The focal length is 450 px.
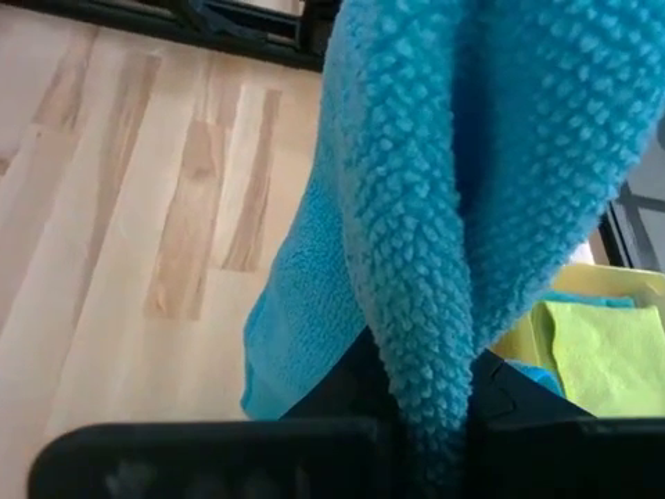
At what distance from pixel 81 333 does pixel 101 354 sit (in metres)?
0.023

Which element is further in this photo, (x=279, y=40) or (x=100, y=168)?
(x=279, y=40)

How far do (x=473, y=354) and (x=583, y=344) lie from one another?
379 mm

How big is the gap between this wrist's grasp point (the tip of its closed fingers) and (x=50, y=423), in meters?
0.324

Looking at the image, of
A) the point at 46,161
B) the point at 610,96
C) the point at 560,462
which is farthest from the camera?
the point at 46,161

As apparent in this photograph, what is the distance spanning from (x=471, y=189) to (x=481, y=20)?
26 mm

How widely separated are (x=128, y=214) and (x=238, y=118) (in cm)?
15.8

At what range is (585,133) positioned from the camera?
63mm

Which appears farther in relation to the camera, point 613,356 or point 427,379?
point 613,356

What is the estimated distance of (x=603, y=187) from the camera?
64 mm

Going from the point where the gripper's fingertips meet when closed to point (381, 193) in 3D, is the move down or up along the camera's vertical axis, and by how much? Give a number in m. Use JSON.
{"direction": "up", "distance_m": 0.027}

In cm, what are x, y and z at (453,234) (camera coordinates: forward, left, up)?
(6.9, -1.9, 0.2)

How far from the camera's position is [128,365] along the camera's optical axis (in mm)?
356

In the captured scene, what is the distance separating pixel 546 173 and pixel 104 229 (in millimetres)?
407

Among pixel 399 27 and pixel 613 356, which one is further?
pixel 613 356

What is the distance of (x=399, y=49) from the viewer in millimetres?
65

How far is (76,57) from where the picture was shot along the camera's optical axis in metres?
0.488

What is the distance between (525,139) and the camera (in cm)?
6.7

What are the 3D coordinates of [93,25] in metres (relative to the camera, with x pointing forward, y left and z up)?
(0.515, 0.260, 0.245)

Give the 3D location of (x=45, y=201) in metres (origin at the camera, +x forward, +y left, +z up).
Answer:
(0.405, 0.243, 0.041)

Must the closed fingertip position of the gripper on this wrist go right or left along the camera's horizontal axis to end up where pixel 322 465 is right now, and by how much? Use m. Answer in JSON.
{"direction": "left", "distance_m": 0.022}

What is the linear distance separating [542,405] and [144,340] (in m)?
0.358

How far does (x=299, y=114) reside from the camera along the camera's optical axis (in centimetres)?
52.1

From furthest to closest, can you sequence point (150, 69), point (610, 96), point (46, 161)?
point (150, 69), point (46, 161), point (610, 96)

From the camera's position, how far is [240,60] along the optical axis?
1.776 ft

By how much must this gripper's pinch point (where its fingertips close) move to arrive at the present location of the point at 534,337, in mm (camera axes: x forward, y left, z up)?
(279, -159, -60)

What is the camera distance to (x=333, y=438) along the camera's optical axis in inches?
1.39
